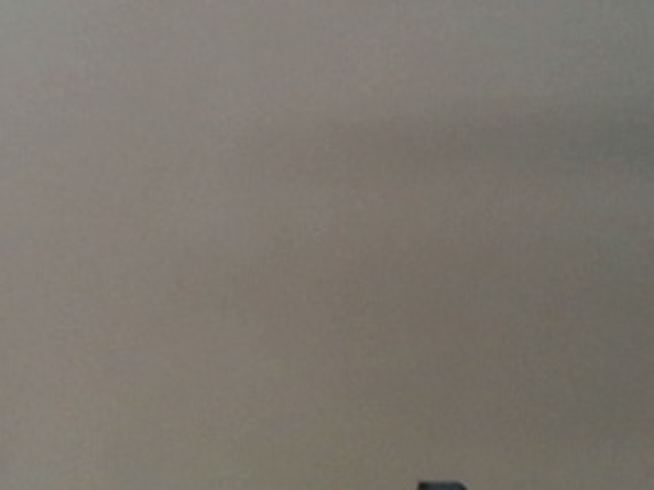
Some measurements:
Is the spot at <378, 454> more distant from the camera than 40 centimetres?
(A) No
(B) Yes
(B) Yes
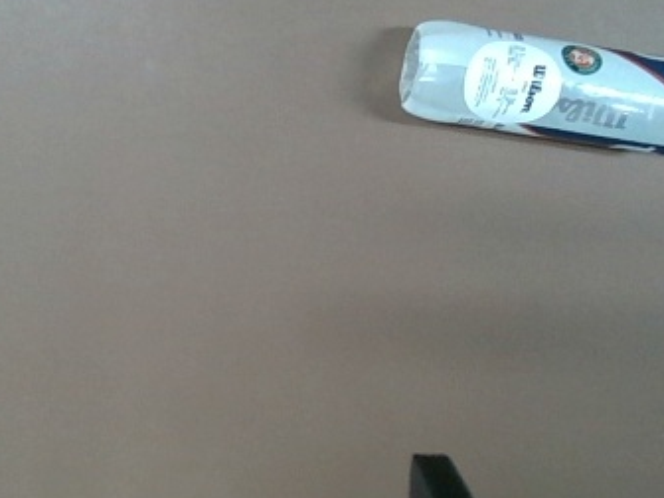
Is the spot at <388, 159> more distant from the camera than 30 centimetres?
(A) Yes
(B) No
(A) Yes
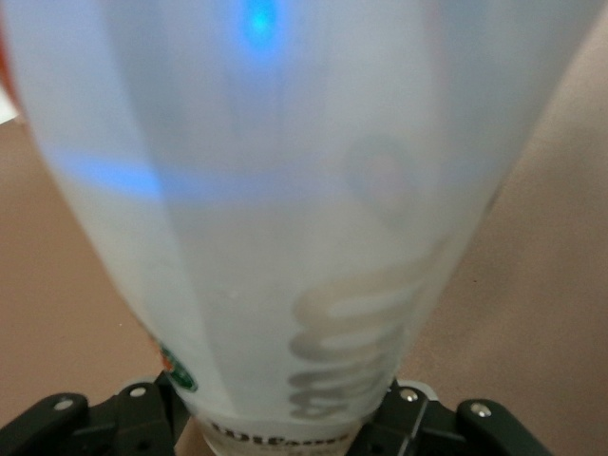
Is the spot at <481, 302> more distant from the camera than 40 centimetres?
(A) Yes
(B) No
(B) No
